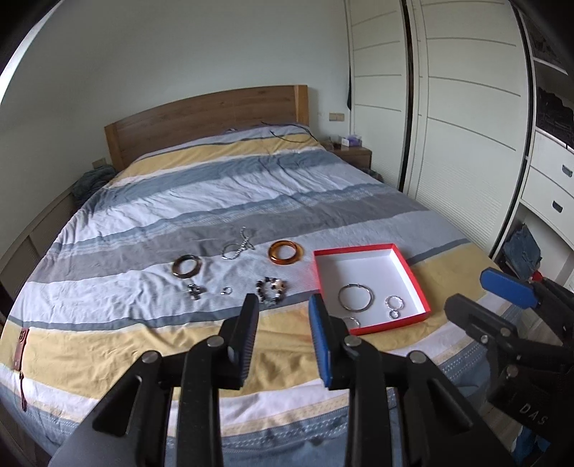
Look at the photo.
How far off is point column 167, row 279 from whoever took this picture? [m] Round it.
Estimated at 0.48 m.
How far would I have to move to get from point column 387, row 216 to point column 111, row 324 in a straight line? [m] Round it.
About 0.82 m, straight-line.
What's the depth to point column 344, row 57? [m] Round it.
1.50 m, roughly.
